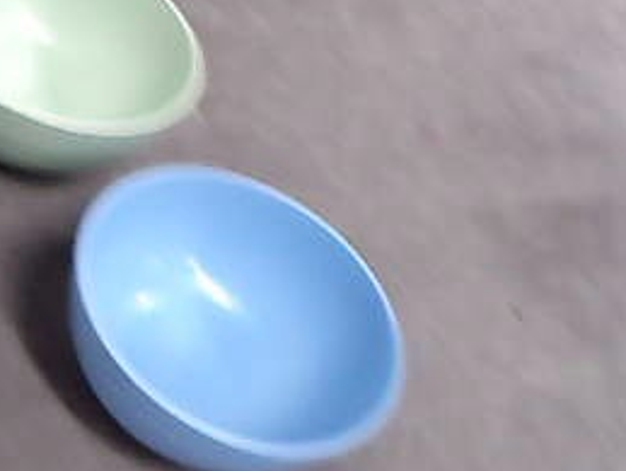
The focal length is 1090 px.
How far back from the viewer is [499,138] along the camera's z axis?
27.98 inches

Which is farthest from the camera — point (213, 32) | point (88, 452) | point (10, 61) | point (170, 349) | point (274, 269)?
point (213, 32)

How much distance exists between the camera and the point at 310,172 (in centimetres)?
59.6

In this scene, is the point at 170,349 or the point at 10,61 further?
the point at 10,61

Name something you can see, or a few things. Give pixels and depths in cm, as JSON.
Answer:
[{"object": "blue ribbed bowl", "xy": [238, 317], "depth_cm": 48.1}]

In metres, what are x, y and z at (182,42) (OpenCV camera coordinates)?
(-0.061, -0.090, 0.520)

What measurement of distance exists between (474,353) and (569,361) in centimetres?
6.2

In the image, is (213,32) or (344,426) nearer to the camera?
(344,426)

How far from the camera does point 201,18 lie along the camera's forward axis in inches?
25.40

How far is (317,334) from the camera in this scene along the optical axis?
0.474m

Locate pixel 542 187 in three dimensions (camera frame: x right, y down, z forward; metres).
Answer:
(0.136, -0.028, 0.698)

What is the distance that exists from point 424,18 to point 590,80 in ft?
0.444

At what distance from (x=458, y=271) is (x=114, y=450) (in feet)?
0.817

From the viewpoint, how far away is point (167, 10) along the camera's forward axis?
1.748 feet

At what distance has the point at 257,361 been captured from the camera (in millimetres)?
470

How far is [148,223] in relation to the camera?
451mm

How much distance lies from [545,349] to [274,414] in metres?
0.194

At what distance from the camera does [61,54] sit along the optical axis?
0.543 meters
